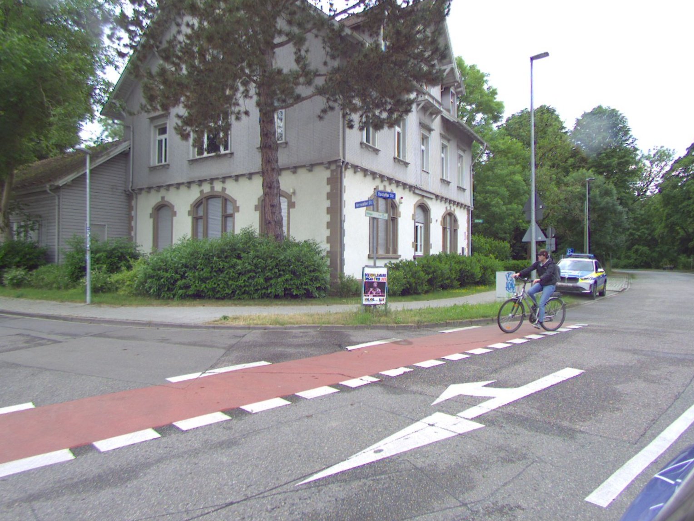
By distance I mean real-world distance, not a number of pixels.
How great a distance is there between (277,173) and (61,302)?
7.89 m

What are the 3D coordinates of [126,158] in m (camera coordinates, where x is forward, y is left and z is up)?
(22.74, 11.61, 5.16)

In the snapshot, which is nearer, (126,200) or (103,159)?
(103,159)

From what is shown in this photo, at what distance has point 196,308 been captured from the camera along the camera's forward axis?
11964 millimetres

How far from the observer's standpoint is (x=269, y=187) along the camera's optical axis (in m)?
14.4

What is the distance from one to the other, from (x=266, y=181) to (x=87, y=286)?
627 cm

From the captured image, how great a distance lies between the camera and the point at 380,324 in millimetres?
10268

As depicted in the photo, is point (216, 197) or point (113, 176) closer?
point (216, 197)

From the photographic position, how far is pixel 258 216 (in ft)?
60.0

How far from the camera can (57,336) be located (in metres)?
8.50

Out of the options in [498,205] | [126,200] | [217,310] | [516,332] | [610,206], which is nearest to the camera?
[516,332]

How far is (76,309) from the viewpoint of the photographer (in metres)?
11.8

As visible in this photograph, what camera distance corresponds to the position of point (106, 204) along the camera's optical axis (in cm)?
2194

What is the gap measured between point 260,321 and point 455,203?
20.1 m

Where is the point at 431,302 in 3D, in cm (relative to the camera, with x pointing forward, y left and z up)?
(1479, -269, -129)

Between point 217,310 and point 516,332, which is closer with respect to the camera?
point 516,332

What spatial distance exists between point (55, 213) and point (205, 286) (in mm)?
11848

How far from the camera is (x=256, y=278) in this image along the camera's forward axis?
43.4 ft

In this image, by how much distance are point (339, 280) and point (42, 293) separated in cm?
1051

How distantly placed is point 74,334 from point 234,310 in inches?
157

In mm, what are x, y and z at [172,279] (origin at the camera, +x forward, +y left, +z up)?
(13149, 5238, -544)

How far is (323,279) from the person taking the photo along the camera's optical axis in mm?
14022

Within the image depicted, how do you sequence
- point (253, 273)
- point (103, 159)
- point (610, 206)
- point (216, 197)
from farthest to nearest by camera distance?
point (610, 206), point (103, 159), point (216, 197), point (253, 273)
